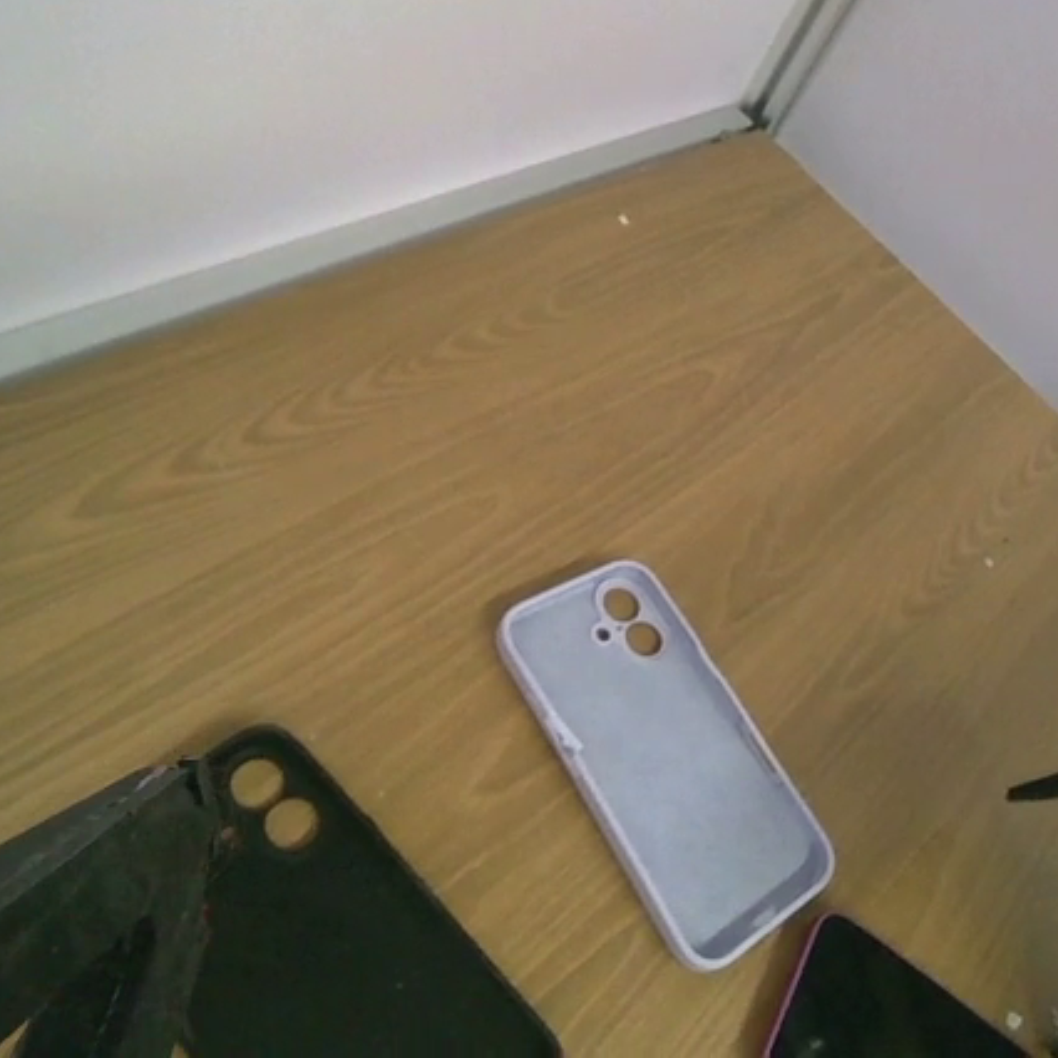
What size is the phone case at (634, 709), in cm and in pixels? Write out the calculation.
Actual size ≈ 15.4 cm
Edges: (558, 587), (771, 928)
Size in the image = sqrt((771 - 558)^2 + (928 - 587)^2) = 402 px
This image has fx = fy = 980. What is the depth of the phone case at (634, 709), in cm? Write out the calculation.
Depth = focal length * actual size / size in the image = 980 * 15.4 / 402 = 37.5 cm
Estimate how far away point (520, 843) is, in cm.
34.2
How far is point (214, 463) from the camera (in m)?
0.377
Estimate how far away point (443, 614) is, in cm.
37.9
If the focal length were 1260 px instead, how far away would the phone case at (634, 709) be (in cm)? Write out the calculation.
Depth = focal length * actual size / size in the image = 1260 * 15.4 / 402 = 48.3 cm
